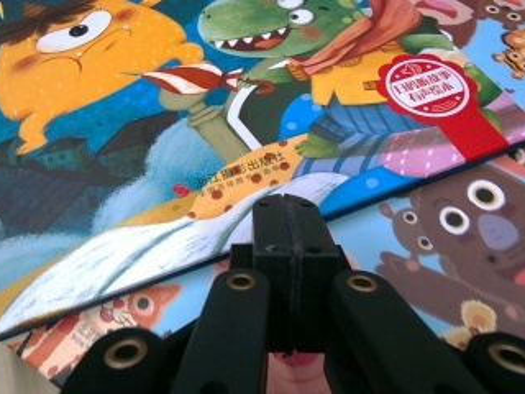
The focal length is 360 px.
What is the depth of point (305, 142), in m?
0.114
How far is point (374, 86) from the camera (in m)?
0.128
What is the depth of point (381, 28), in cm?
14.7
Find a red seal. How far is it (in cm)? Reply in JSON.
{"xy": [429, 89], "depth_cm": 12.7}
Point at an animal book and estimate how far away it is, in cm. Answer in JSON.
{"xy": [109, 119], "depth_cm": 12.4}
